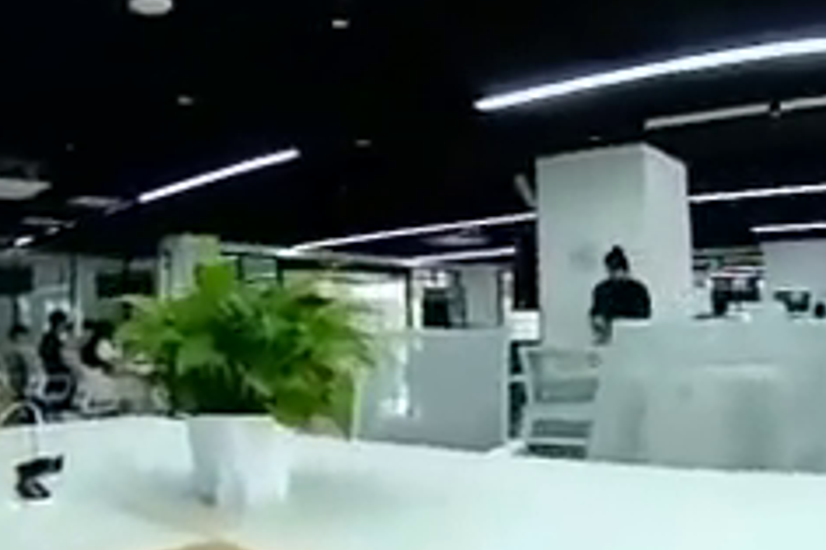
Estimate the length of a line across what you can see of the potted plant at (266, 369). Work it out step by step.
Real size: about 27.5 cm
Edge pixels: (178, 413), (358, 325)
Apparent size = sqrt((358 - 178)^2 + (413 - 325)^2) = 200 px
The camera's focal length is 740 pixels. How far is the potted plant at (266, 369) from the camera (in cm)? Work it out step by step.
Distance from the camera = focal length * real size / apparent size = 740 * 27.5 / 200 = 101.8 cm
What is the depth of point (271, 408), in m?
0.94
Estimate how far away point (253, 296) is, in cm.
97.4
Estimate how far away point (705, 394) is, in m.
1.24
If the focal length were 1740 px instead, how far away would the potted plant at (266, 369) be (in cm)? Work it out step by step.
Distance from the camera = focal length * real size / apparent size = 1740 * 27.5 / 200 = 239.2 cm
